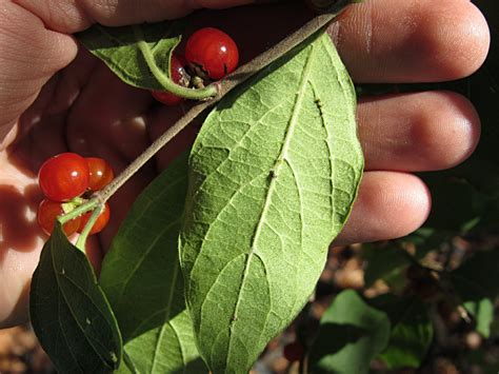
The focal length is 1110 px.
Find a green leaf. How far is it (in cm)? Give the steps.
Pixel: (130, 50)
Endpoints: (75, 36), (171, 54)
Span in the image = √((171 - 75)² + (54 - 36)²) = 98 px
Physical span ≈ 2.1 cm
Distance = focal length × physical span / span in the image = 1110 × 2.1 / 98 = 23.8 cm
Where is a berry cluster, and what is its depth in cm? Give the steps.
Pixel: (201, 62)
Endpoints: (156, 99), (230, 37)
Span in the image = √((230 - 156)² + (99 - 37)²) = 97 px
Physical span ≈ 2.1 cm
Distance = focal length × physical span / span in the image = 1110 × 2.1 / 97 = 24.0 cm
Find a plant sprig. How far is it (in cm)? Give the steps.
Pixel: (202, 105)
Endpoints: (59, 217), (350, 0)
Span in the image = √((350 - 59)² + (217 - 0)²) = 363 px
Physical span ≈ 7.5 cm
Distance = focal length × physical span / span in the image = 1110 × 7.5 / 363 = 22.9 cm
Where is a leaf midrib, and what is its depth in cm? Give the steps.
Pixel: (273, 187)
Endpoints: (225, 363), (314, 47)
Span in the image = √((314 - 225)² + (363 - 47)²) = 328 px
Physical span ≈ 6.9 cm
Distance = focal length × physical span / span in the image = 1110 × 6.9 / 328 = 23.4 cm
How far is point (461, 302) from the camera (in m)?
0.30
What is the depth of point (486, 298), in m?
0.30
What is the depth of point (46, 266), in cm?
22.9
